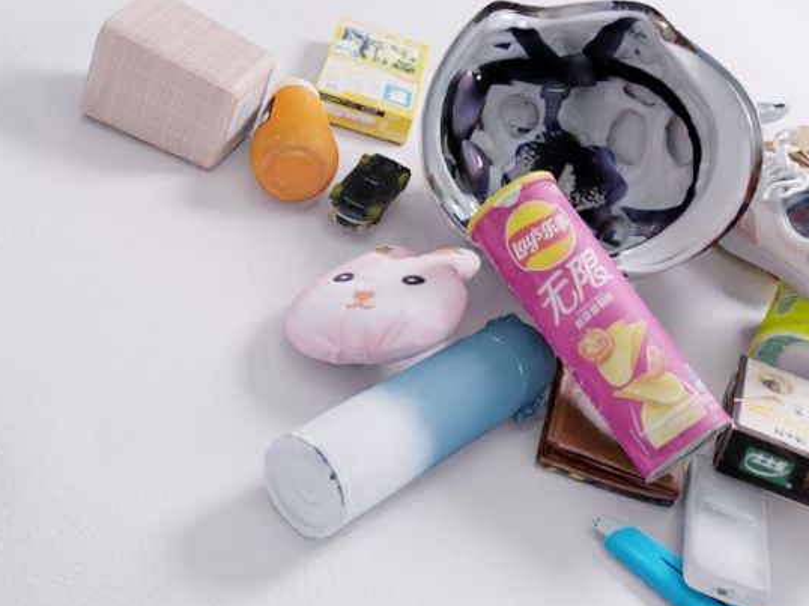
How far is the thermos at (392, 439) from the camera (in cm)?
87.3
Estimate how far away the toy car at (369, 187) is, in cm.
106.7
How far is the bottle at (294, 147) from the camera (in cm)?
108.8
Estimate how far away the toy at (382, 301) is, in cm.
95.4
